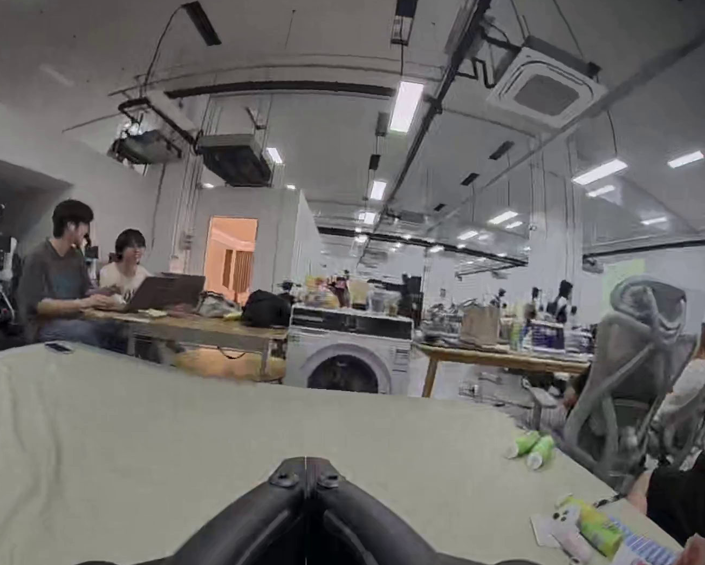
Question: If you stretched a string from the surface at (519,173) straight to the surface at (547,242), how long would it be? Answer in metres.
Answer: Somewhere around 2.057 m.

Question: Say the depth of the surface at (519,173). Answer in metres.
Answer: Depth: 6.745 m.

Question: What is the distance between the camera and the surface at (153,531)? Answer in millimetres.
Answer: 250 mm, roughly.

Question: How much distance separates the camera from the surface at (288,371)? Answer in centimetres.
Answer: Maybe 139.6 cm.

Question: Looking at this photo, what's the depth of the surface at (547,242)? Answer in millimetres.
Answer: It's 5768 mm away.

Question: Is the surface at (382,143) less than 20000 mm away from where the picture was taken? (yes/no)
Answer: Yes

